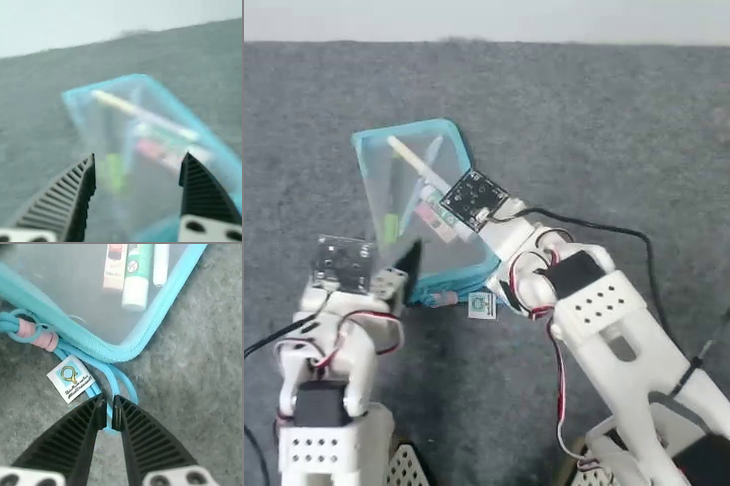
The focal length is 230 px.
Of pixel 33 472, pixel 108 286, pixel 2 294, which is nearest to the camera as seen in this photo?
pixel 33 472

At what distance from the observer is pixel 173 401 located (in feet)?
0.651

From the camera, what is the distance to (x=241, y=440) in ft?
0.677

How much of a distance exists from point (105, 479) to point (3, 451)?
84 mm

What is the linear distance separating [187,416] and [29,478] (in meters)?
0.157

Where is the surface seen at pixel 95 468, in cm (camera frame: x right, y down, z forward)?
(-2.1, 8.5, 18.9)

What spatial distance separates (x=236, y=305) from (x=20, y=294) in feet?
0.603

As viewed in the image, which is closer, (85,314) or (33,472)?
(33,472)

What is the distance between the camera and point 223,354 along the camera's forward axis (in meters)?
0.205

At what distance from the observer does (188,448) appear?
0.200 metres

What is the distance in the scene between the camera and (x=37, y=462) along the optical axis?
0.080m

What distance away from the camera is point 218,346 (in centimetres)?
20.5

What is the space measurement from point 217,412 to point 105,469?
11.0 centimetres

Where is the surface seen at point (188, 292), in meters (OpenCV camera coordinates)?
(0.060, -0.065, 0.203)

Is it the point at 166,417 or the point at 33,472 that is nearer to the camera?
the point at 33,472

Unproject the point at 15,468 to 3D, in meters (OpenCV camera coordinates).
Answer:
(-0.034, 0.033, 0.074)

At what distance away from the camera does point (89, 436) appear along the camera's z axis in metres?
0.105

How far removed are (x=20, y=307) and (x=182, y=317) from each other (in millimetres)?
132

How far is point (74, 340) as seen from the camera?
0.172 metres

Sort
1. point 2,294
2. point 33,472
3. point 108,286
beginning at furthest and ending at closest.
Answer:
point 108,286
point 2,294
point 33,472

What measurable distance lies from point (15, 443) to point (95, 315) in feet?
0.397

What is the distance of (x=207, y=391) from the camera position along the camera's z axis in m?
0.203

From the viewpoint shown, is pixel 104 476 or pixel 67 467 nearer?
pixel 67 467
